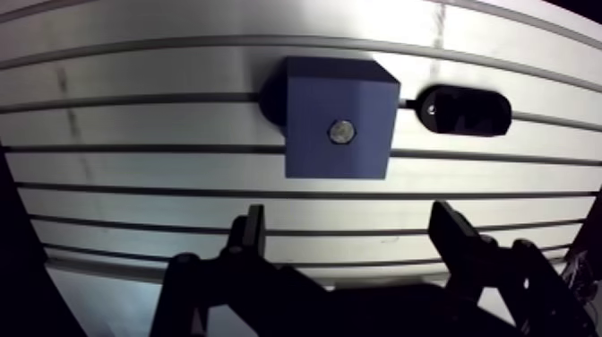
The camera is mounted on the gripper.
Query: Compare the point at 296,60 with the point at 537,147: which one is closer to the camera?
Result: The point at 296,60
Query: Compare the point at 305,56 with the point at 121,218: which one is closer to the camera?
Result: The point at 305,56
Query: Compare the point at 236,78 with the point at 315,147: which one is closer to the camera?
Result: The point at 315,147
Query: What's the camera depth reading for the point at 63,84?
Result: 27.3 centimeters
